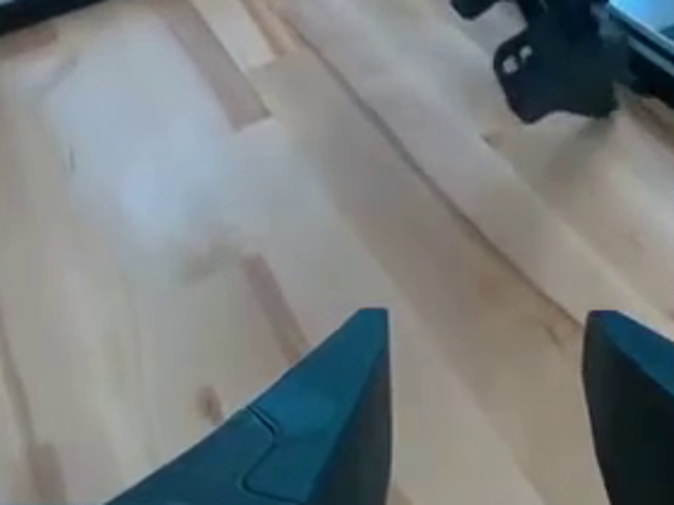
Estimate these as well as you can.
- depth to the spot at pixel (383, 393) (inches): 3.6
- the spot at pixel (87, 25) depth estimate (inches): 22.0
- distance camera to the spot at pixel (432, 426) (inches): 11.9
